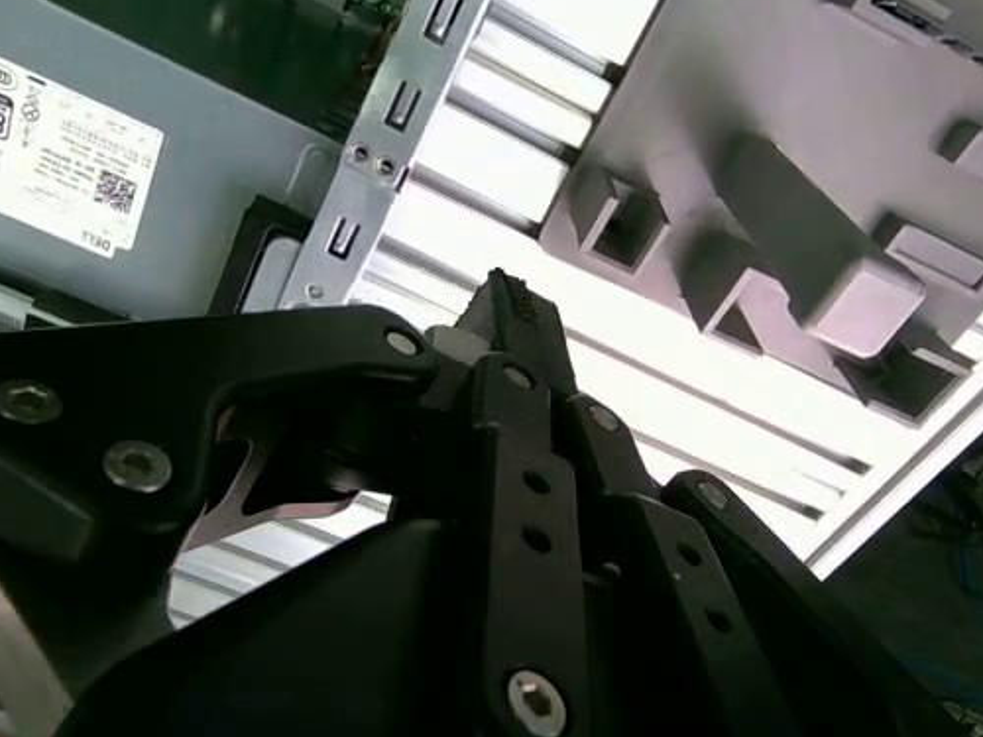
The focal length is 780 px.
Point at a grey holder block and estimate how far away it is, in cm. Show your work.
Location: (852, 293)
Endpoints: (778, 279), (842, 212)
Apparent span = sqrt((842 - 778)**2 + (279 - 212)**2) = 93 px
True span ~ 2.9 cm
Distance from the camera = focal length * true span / apparent span = 780 * 2.9 / 93 = 24.3 cm
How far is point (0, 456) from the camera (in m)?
0.069
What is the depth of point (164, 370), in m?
0.088
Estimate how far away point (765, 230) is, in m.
0.298
